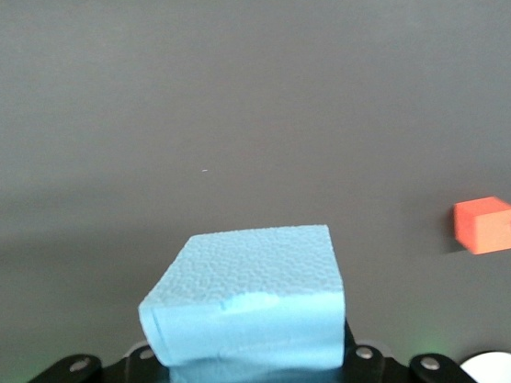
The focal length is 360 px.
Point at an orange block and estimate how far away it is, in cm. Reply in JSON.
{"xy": [483, 224], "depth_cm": 51.2}
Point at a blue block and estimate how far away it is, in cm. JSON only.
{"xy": [251, 295], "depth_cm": 10.6}
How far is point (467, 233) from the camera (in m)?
0.544
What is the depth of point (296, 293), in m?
0.105
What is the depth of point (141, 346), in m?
0.122
